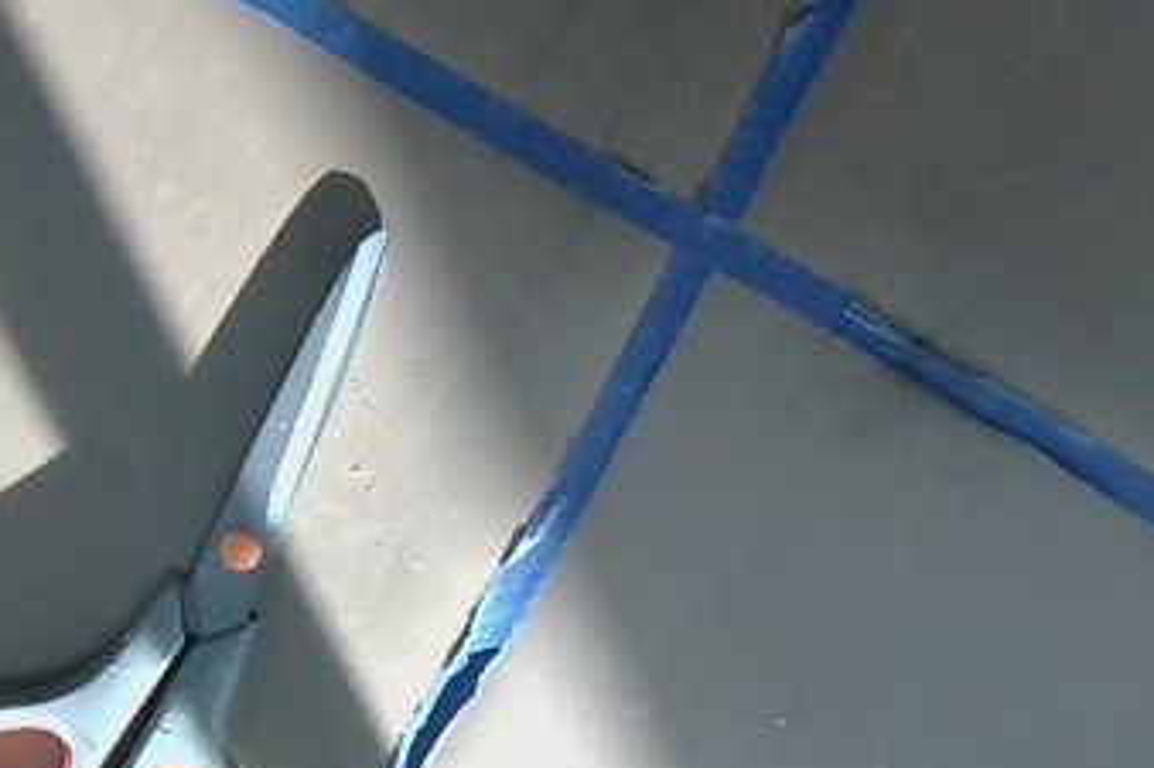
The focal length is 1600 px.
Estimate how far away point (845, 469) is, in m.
0.368
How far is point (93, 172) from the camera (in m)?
0.347
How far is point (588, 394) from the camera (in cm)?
36.2
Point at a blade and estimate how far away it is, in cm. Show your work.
Location: (244, 537)
Edge pixels: (207, 632), (360, 245)
Apparent span = √((360 − 207)² + (632 − 245)²) = 416 px
Actual span ≈ 9.6 cm
Depth = focal length × actual span / apparent span = 1600 × 9.6 / 416 = 36.9 cm
